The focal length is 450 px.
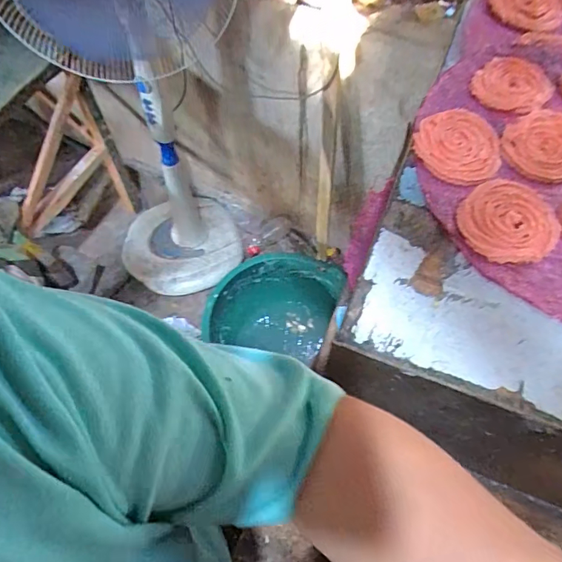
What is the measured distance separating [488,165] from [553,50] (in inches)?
7.37

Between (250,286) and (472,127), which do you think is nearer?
(472,127)

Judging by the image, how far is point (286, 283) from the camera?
140.7 centimetres

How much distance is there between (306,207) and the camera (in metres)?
1.375

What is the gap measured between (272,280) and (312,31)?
69.1 centimetres

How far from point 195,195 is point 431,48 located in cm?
100.5

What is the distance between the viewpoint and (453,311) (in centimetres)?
36.9

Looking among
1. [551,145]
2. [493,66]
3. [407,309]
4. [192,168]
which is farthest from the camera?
[192,168]

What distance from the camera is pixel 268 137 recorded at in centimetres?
126.8

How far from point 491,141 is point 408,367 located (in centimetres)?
24.6

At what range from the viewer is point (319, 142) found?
1.175m

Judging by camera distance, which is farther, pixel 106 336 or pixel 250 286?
pixel 250 286

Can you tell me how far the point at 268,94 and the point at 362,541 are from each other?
1084 mm

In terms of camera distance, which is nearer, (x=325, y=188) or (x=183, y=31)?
(x=183, y=31)

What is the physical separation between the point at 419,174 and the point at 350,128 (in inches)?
27.99

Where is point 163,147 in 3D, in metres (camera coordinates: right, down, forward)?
(-0.308, -0.347, 1.200)

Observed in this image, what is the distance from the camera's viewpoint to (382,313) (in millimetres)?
364

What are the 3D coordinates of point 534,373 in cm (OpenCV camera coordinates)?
(19.4, 7.1, 34.2)

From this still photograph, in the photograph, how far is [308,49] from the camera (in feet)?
3.242

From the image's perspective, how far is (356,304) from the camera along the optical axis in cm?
36.8

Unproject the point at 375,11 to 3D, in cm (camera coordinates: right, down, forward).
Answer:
(18.6, -52.9, 90.9)

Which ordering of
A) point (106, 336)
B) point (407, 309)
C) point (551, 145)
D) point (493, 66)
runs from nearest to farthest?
point (106, 336)
point (407, 309)
point (551, 145)
point (493, 66)

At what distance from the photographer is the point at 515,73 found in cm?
47.8
